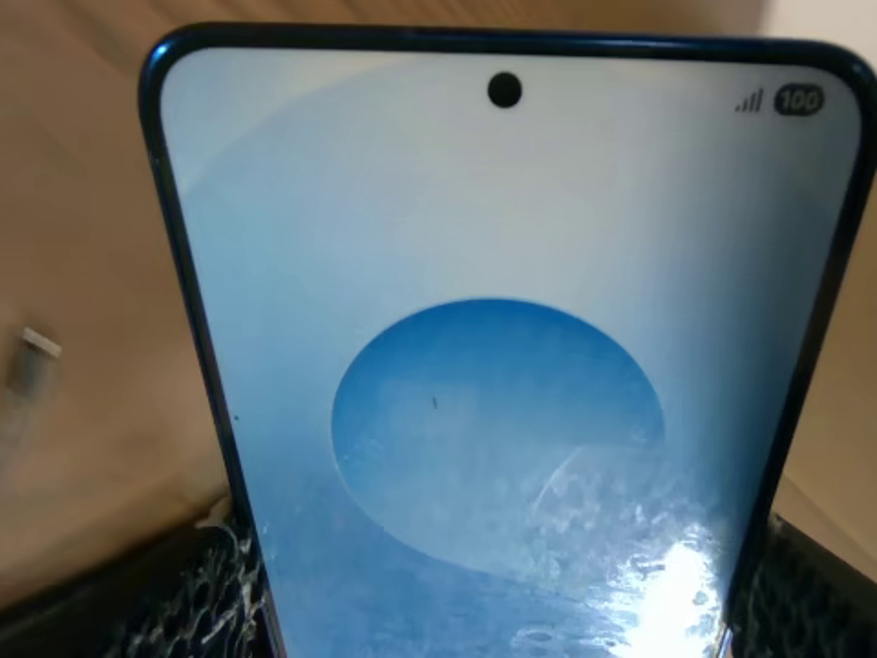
Prompt: How do I reposition the tool tip sideways and up or down so it's aimed at the phone located at (x=514, y=225)? Roughly is fine.
Response: 2 mm to the right, 54 mm up

Prompt: i need the depth for the phone located at (x=514, y=225)
Roughly is fine.
Response: 65 mm

